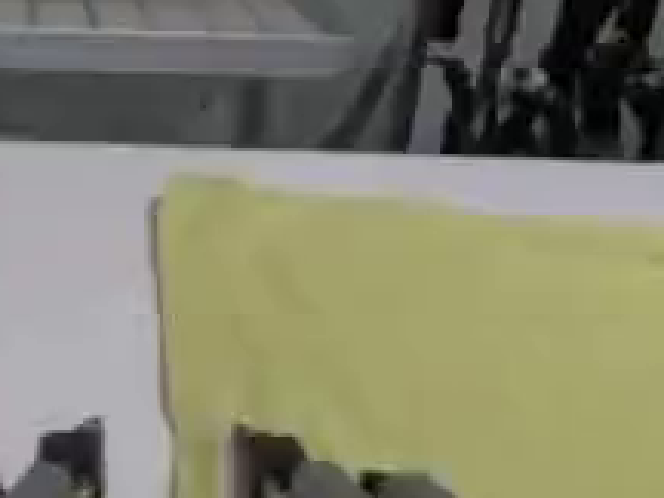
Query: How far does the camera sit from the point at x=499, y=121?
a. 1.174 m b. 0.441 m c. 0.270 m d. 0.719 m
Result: a. 1.174 m
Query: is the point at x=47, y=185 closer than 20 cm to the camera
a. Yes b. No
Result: b. No
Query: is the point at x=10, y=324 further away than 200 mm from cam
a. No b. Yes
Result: b. Yes
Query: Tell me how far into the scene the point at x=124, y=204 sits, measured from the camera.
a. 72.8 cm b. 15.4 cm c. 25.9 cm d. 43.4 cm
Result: d. 43.4 cm
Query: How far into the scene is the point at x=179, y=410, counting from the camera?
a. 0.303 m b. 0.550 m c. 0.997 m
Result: a. 0.303 m
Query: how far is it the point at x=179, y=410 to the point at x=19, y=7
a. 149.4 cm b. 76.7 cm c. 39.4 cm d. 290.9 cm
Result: b. 76.7 cm
